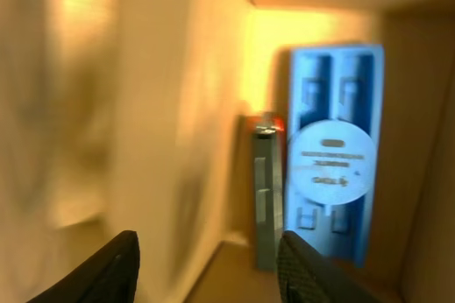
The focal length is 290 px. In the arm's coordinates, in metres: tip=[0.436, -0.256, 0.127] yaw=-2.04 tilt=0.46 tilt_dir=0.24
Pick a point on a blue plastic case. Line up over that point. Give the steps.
Blue plastic case: at (337, 72)
Going straight down, the gripper lands at: (250, 180)
Offset right in the picture ~ 0.050 m
Offset up in the picture ~ 0.071 m
Picture right, in the arm's axes = (cos(yaw), sin(yaw)) = (cos(-2.04), sin(-2.04)) = (-0.452, -0.892)
Picture up, in the arm's axes = (-sin(yaw), cos(yaw)) = (0.892, -0.452)
Move = offset right * picture right + offset up * picture up = 0.050 * (-0.452, -0.892) + 0.071 * (0.892, -0.452) = (0.041, -0.077) m
Target = tip + move = (0.436, -0.256) + (0.041, -0.077) = (0.477, -0.333) m
Length of the move = sqrt(0.041**2 + (-0.077)**2) = 0.087 m
Lined up before moving (within 0.02 m)? 0.087 >= 0.02, so no
